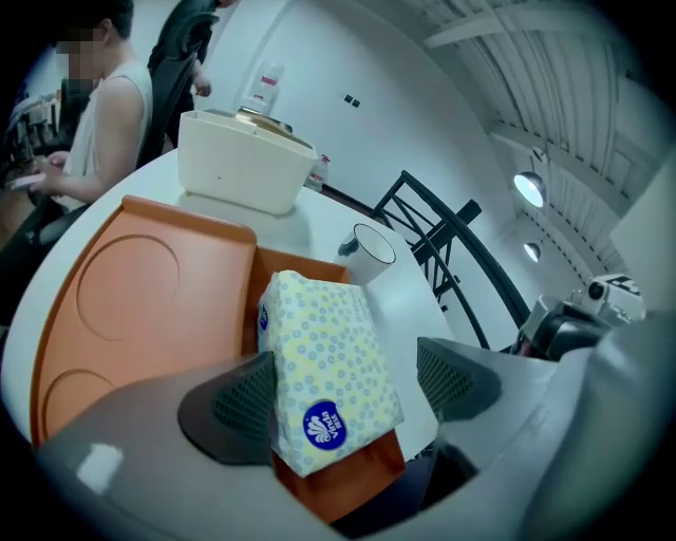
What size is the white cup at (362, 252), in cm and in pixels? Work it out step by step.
Actual size ≈ 6.4 cm
Edge pixels: (349, 236), (379, 273)
Size in the image = √((379 - 349)² + (273 - 236)²) = 48 px
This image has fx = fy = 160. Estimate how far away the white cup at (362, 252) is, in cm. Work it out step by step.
Distance from the camera = focal length · actual size / size in the image = 160 · 6.4 / 48 = 21.3 cm
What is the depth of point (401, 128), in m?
1.65
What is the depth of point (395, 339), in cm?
26.4
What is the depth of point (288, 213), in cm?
30.7
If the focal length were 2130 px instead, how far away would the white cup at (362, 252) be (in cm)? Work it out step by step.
Distance from the camera = focal length · actual size / size in the image = 2130 · 6.4 / 48 = 284.0 cm
